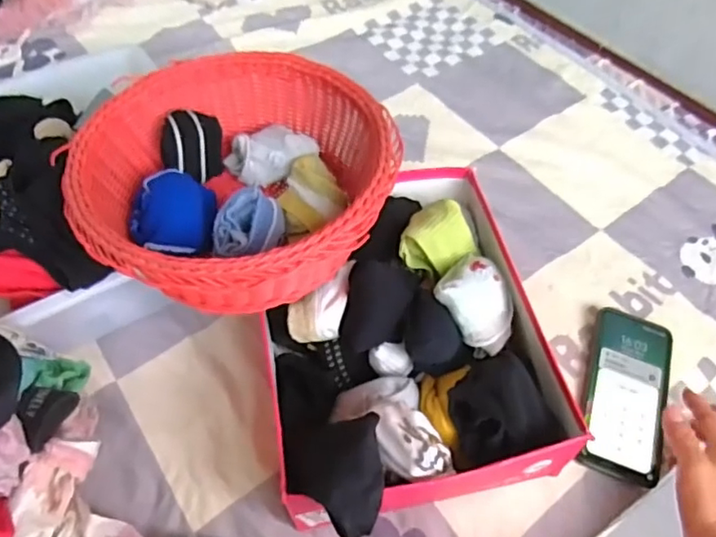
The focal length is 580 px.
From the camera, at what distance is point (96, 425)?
55.7 cm

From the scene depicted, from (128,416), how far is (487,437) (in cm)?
34.8

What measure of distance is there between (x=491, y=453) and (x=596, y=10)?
128.8cm

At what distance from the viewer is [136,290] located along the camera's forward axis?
0.599m

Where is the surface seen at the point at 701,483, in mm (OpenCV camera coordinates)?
(273, 170, 457)

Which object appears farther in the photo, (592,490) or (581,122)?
(581,122)

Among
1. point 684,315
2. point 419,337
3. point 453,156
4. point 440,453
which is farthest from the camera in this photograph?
point 453,156

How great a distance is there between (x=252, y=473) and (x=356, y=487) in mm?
175

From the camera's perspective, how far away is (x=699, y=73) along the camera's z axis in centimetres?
131.6

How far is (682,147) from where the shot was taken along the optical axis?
79.4cm

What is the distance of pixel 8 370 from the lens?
0.435 metres

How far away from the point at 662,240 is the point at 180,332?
1.891 feet

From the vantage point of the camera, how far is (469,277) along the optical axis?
528mm

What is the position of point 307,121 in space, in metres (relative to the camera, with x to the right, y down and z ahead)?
(-0.052, -0.154, 0.602)

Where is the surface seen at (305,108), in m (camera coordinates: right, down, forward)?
(-0.055, -0.166, 0.598)

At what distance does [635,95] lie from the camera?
0.854m

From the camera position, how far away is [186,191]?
1.733 feet

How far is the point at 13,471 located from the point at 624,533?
86.1 centimetres

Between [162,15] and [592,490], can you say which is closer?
[592,490]

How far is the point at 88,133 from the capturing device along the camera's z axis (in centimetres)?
51.1

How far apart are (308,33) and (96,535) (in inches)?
30.33

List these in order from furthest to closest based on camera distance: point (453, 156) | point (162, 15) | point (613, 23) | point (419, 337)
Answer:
point (613, 23), point (162, 15), point (453, 156), point (419, 337)

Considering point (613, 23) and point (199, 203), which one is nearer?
point (199, 203)
